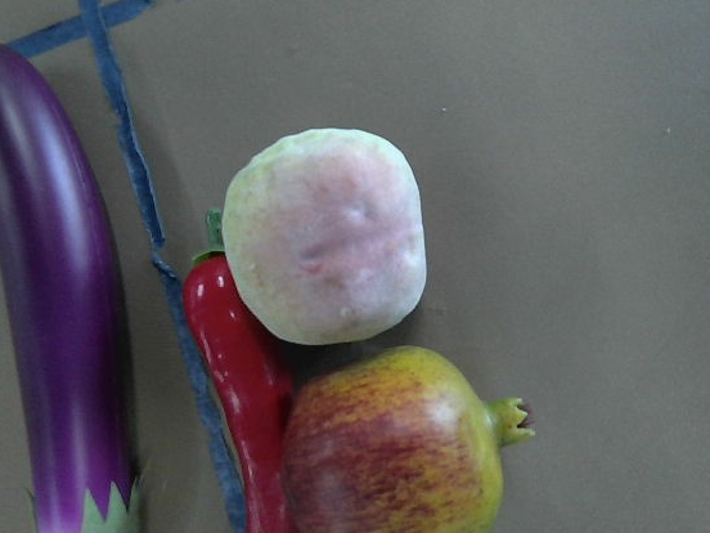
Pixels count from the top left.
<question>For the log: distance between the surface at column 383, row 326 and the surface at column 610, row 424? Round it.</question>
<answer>4 inches</answer>
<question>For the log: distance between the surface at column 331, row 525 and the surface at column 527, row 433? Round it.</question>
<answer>3 inches</answer>
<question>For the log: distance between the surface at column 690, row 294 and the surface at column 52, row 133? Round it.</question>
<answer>10 inches</answer>
